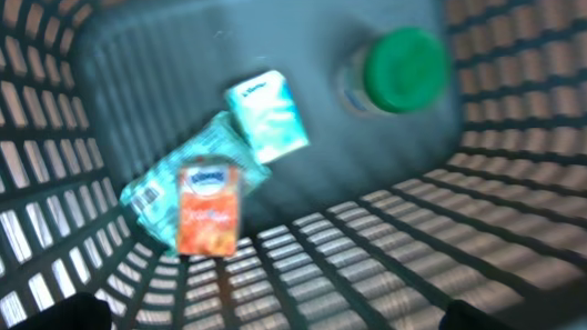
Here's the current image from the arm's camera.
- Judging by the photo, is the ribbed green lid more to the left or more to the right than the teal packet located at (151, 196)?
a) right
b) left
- a)
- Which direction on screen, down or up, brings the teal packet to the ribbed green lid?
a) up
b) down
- a)
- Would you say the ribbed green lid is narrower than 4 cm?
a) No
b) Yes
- a)
